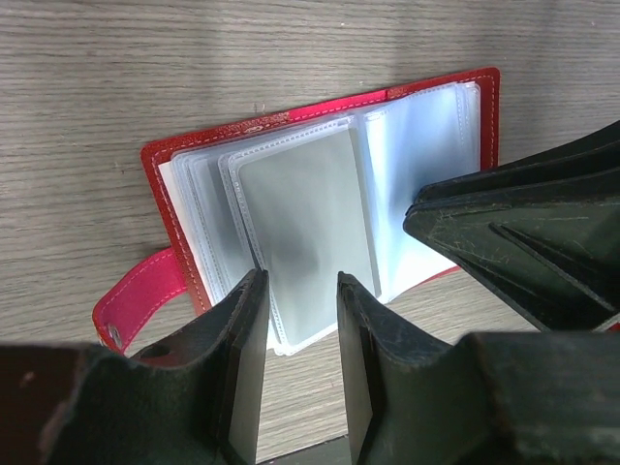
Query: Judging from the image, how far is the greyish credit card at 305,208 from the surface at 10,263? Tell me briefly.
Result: Around 111 millimetres.
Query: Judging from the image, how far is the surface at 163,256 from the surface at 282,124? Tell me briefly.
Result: Around 71 millimetres.
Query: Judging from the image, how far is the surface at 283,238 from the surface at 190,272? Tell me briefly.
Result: Around 41 millimetres.
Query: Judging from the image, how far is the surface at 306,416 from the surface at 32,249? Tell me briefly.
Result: Around 161 millimetres.
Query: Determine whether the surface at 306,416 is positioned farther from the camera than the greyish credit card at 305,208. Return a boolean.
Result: True
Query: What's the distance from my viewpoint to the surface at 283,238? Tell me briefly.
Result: About 158 millimetres.
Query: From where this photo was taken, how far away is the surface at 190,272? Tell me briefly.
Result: About 157 millimetres from the camera.
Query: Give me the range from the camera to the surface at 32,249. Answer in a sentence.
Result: The depth is 137 millimetres.
